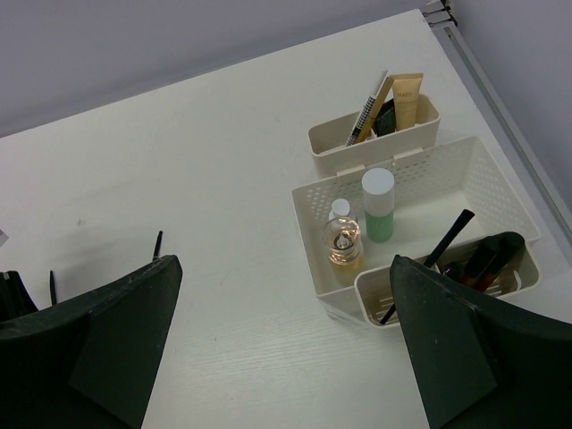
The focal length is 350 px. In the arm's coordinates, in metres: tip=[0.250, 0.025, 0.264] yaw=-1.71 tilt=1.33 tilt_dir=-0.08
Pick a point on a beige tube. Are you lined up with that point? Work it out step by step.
Beige tube: pixel (406, 84)
Spot straight below the gripper: (340, 342)
Error right in the image ≈ 0.089 m
Error up in the image ≈ 0.205 m
Image right, in the arm's axes = (cos(yaw), sin(yaw)) = (cos(-1.71), sin(-1.71)) = (-0.139, -0.990)
Image up, in the arm's axes = (-sin(yaw), cos(yaw)) = (0.990, -0.139)
Move = error right × image right + error up × image up = 0.089 × (-0.139, -0.990) + 0.205 × (0.990, -0.139) = (0.191, -0.117) m
New position = tip + move = (0.250, 0.025) + (0.191, -0.117) = (0.441, -0.092) m
Distance to move = √(0.191² + (-0.117)²) = 0.224 m
Lined up (within 0.02 m)? 0.224 ≥ 0.02, so no
